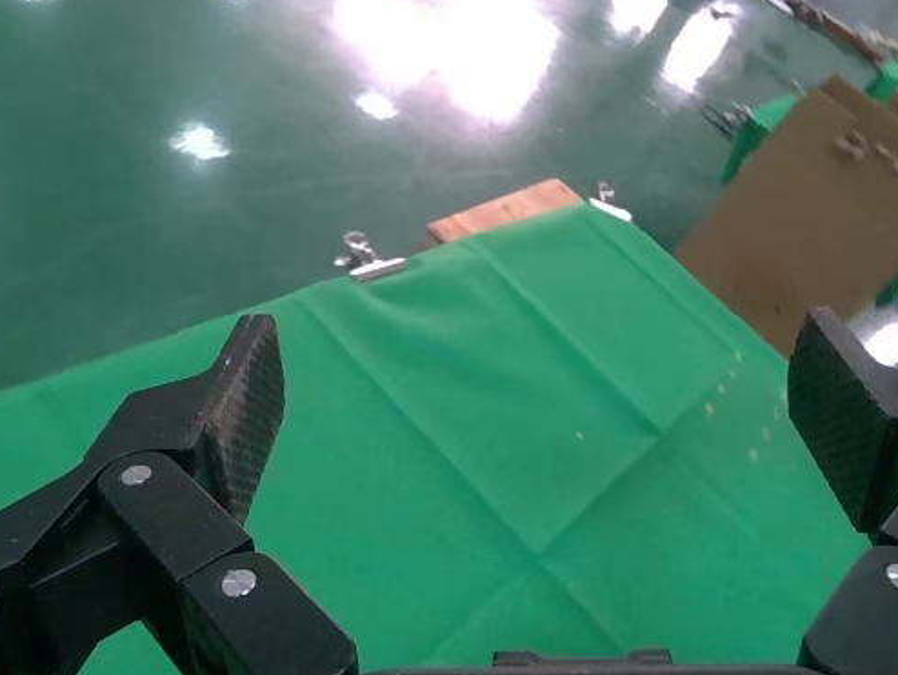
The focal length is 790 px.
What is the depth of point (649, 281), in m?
1.147
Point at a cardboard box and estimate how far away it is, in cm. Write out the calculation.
Pixel: (838, 199)
Edges: (756, 152), (891, 276)
Size in the image = √((891 - 756)² + (276 - 152)²) = 183 px
Physical size ≈ 40.8 cm
Depth = focal length · physical size / size in the image = 790 · 40.8 / 183 = 176.1 cm
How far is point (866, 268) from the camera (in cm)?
177.0
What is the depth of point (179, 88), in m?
2.273
